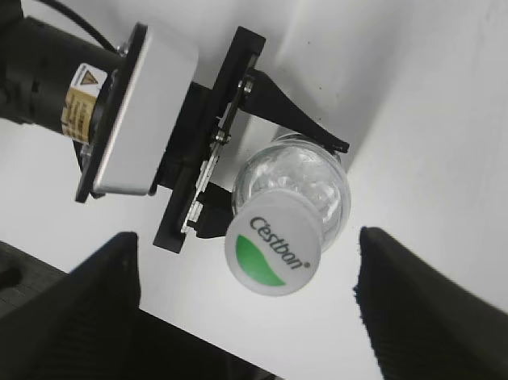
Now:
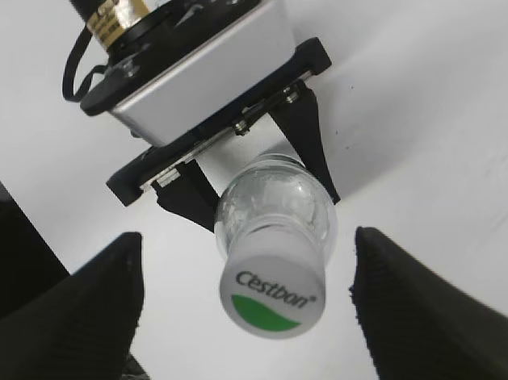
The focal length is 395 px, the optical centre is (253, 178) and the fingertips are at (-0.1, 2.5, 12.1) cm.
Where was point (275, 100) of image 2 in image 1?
[237, 97]
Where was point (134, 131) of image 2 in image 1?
[121, 194]
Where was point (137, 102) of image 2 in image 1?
[104, 171]
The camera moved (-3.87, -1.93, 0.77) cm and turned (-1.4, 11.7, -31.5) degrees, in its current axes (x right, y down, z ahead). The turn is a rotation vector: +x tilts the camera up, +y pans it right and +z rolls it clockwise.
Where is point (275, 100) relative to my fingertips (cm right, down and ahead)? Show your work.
Same point in image 1: (237, 97)
Lens distortion: small
With the camera's turn undone = (237, 97) rotated by (1.4, -11.7, 31.5) degrees = (207, 68)
Parallax in x = 207 - 275 = -68 px
Pixels from centre = 207 - 253 = -46 px
Depth = (focal length × move right - pixels from centre × move ahead) / parallax = (395 × (-3.87) - (-46) × 0.77) / (-68) = (-1528.65 - (-35.42)) / (-68) = -1493.23 / (-68) = 22.0 cm
Right of the camera = (x - centre x) × depth / focal length = (275 - 253) × 22.0 / 395 = 1.2 cm
Down from the camera = (y - centre y) × depth / focal length = (100 - 178) × 22.0 / 395 = -4.3 cm
Offset = (right, down, depth) - fingertips = (1.2, -4.3, 22.0) - (-0.1, 2.5, 12.1) = (1.3, -6.8, 9.9) cm
Would closing now pinch that exact spot? no
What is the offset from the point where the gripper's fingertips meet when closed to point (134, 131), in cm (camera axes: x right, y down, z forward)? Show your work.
Same point in image 1: (121, 194)
Lens distortion: small
With the camera's turn undone = (121, 194) rotated by (1.4, -11.7, 31.5) degrees = (43, 85)
Parallax in x = 43 - 134 = -91 px
Pixels from centre = 43 - 253 = -210 px
Depth = (focal length × move right - pixels from centre × move ahead) / parallax = (395 × (-3.87) - (-210) × 0.77) / (-91) = (-1528.65 - (-161.7)) / (-91) = -1366.95 / (-91) = 15.0 cm
Right of the camera = (x - centre x) × depth / focal length = (134 - 253) × 15.0 / 395 = -4.5 cm
Down from the camera = (y - centre y) × depth / focal length = (131 - 178) × 15.0 / 395 = -1.8 cm
Offset = (right, down, depth) - fingertips = (-4.5, -1.8, 15.0) - (-0.1, 2.5, 12.1) = (-4.4, -4.3, 2.9) cm
Would closing now pinch that exact spot? no
